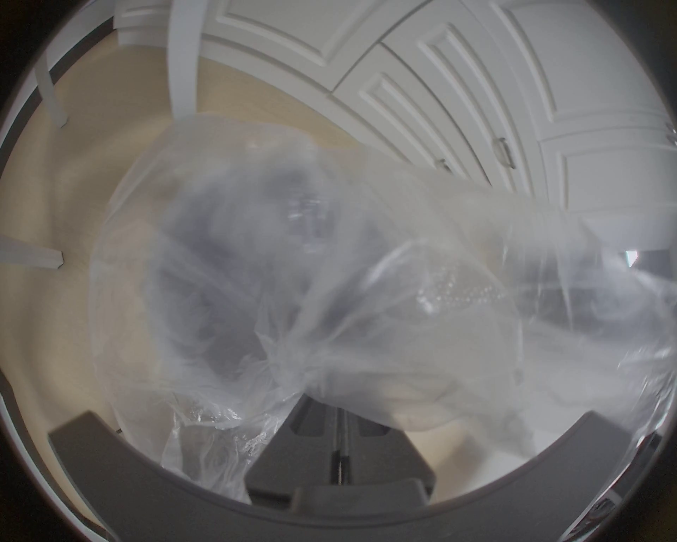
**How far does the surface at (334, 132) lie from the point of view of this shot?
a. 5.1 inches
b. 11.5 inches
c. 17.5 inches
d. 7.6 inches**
c. 17.5 inches

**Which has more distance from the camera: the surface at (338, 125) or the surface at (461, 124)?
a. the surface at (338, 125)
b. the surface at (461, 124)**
a. the surface at (338, 125)

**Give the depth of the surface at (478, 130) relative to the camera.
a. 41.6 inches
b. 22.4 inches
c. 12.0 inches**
c. 12.0 inches

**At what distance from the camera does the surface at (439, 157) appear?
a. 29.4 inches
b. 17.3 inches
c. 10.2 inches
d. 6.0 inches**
b. 17.3 inches

